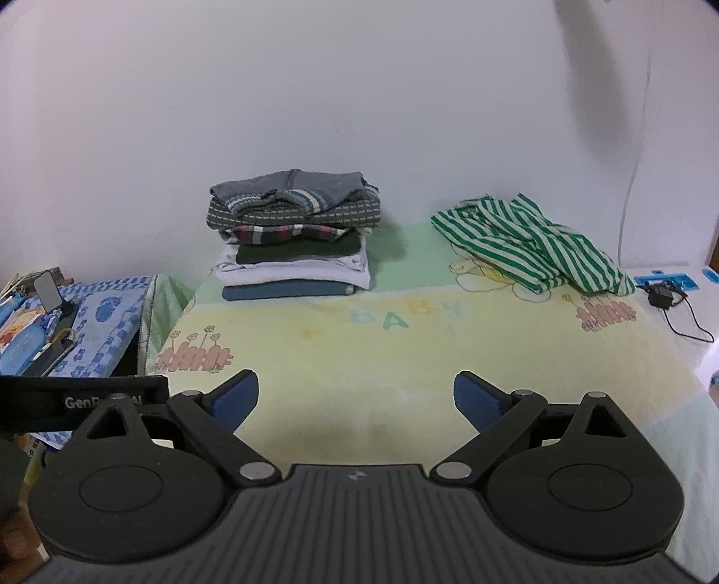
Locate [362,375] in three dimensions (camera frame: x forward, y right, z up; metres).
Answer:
(0.384, 0.004, -0.095)

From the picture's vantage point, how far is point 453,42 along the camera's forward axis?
49.0cm

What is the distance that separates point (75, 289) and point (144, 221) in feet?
0.925

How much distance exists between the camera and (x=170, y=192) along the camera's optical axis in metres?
0.632

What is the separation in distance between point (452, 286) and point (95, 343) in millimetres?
647

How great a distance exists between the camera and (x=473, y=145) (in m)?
0.613

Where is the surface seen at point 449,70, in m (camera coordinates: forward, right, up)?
(0.525, 0.175, 0.432)

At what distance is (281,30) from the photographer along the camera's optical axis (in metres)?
0.466

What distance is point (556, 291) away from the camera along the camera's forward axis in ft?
1.580

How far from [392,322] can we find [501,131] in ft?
1.550

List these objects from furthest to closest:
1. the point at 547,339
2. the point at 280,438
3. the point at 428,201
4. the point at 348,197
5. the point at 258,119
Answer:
the point at 428,201 → the point at 258,119 → the point at 348,197 → the point at 547,339 → the point at 280,438

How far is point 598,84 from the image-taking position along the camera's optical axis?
0.506 m

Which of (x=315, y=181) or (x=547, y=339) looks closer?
(x=547, y=339)

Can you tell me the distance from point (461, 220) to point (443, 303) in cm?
22.6

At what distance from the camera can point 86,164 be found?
56.1 cm

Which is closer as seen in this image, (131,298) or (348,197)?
(348,197)

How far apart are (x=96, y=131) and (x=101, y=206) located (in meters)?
0.192

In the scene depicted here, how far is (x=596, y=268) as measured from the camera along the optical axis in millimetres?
447

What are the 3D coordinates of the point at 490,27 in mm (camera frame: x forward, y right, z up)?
(464, 259, 527)

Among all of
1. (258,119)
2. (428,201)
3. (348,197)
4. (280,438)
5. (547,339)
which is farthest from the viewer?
(428,201)

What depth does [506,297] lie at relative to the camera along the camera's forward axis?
486mm

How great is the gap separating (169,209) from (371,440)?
65.4cm

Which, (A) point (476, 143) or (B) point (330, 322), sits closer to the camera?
(B) point (330, 322)
